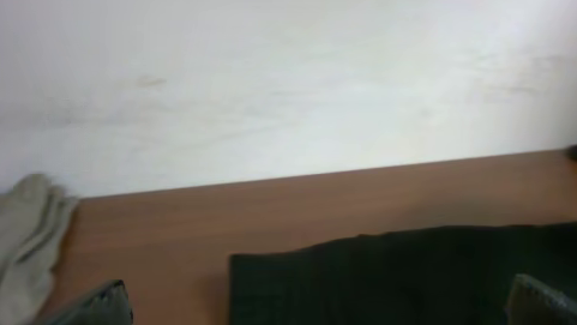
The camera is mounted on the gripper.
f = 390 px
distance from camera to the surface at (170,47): 560 mm.
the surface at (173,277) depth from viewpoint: 436 mm.
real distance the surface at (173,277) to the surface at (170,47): 315 mm.
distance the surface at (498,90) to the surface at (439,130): 136 mm.
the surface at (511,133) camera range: 741 mm.
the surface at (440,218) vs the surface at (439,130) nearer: The surface at (440,218).
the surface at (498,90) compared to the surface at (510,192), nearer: The surface at (510,192).
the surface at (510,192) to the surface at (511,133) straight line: 195 mm.
